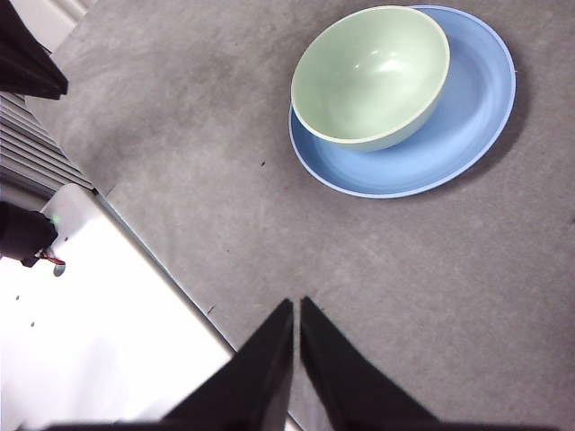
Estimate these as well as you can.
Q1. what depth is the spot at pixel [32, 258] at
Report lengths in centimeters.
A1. 49.7 centimeters

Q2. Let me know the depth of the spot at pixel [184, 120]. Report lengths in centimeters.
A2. 49.5 centimeters

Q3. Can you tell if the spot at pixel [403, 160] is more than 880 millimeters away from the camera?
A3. No

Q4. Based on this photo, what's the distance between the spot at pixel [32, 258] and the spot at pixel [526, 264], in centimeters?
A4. 52.9 centimeters

